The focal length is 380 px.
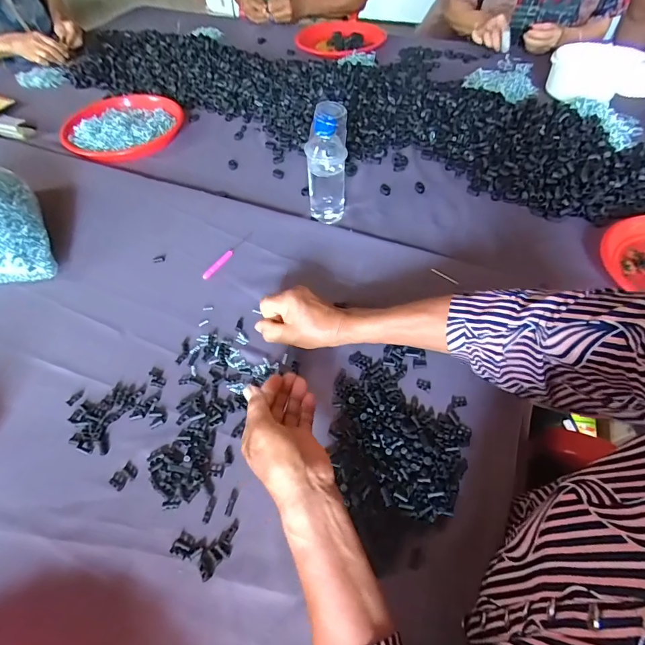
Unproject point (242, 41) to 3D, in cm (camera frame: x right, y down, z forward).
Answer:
(-26.2, -91.7, 125.0)

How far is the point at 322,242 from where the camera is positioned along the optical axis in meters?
0.61

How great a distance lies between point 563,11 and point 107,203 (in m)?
1.35

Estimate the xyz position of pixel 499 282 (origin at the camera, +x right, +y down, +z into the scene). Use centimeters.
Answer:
(26.4, -6.0, 57.1)

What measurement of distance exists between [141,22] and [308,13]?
53.6 centimetres

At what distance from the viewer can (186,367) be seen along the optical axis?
19.13 inches

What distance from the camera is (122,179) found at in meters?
0.73

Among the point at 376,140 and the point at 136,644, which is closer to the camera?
the point at 136,644

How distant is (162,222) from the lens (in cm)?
66.3

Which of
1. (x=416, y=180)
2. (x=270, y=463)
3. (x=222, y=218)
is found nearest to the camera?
(x=270, y=463)

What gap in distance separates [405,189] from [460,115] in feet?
0.74

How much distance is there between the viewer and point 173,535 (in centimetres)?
37.7

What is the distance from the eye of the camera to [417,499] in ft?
1.28

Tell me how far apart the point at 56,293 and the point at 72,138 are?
45.4 centimetres

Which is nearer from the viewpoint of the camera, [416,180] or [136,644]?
[136,644]

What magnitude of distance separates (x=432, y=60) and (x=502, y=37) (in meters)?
0.20

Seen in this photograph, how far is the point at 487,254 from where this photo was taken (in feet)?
1.99

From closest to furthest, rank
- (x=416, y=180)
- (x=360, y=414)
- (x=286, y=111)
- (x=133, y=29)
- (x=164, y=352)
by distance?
(x=360, y=414)
(x=164, y=352)
(x=416, y=180)
(x=286, y=111)
(x=133, y=29)

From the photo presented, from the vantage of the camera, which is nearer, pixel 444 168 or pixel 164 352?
pixel 164 352

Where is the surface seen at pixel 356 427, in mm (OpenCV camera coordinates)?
(38, 116, 424)

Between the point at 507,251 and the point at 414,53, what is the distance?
83.6 cm

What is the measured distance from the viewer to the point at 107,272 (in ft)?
1.94

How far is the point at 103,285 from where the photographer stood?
575mm
